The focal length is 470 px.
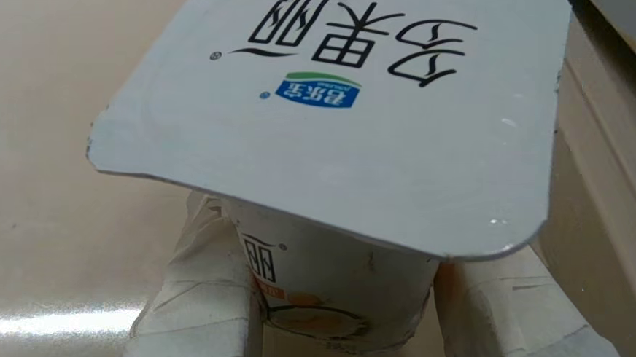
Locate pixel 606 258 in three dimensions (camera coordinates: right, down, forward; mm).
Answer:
(82, 23, 137)

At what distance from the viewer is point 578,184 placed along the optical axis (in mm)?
147

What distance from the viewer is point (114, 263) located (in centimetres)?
13.5

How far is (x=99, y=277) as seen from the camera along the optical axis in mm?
132

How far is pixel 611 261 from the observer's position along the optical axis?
0.445 feet

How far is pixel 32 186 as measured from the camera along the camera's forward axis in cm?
13.9

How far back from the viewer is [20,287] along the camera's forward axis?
12.6cm

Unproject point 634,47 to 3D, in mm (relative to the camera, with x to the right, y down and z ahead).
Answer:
(131, -54, 201)

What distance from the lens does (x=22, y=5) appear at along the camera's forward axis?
175mm

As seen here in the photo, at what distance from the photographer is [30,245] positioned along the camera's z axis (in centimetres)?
13.1

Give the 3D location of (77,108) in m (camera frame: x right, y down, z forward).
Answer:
(-0.080, -0.023, 0.156)

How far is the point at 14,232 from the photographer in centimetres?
13.2
